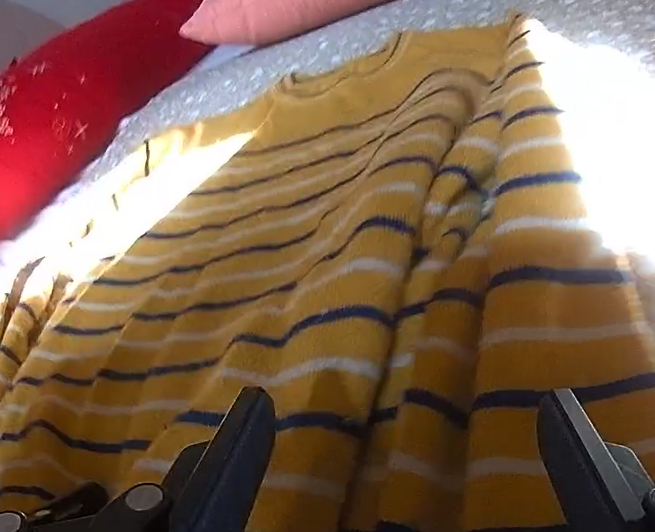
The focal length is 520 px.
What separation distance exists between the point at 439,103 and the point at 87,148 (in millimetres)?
641

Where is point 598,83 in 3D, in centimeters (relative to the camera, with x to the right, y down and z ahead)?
(17.5, -12.2, 28.9)

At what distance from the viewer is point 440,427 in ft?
0.490

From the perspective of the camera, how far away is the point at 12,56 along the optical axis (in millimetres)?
1505

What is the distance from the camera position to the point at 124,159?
25.07 inches

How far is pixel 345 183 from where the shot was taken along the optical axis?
294mm

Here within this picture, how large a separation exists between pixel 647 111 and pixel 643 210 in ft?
0.298

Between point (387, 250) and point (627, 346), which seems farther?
point (387, 250)

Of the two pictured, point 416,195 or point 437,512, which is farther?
point 416,195

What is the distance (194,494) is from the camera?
0.270 feet

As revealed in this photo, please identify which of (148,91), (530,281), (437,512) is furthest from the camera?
(148,91)

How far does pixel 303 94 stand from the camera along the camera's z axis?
0.448 meters

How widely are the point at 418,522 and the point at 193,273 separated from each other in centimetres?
22.4

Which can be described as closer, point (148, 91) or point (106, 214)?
point (106, 214)

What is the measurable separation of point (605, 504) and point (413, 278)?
129mm

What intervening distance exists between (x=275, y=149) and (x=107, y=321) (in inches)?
6.66

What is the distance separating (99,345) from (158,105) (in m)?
0.570

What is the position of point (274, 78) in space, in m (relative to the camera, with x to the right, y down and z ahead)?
(-0.068, -0.225, 0.589)

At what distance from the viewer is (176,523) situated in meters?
0.074

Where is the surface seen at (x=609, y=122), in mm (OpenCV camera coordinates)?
(159, -83, 253)

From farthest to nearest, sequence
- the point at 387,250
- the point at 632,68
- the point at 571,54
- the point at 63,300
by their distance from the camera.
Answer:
the point at 63,300, the point at 571,54, the point at 632,68, the point at 387,250

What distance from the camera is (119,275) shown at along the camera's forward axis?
36.0 cm

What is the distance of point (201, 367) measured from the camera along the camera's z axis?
0.242 meters
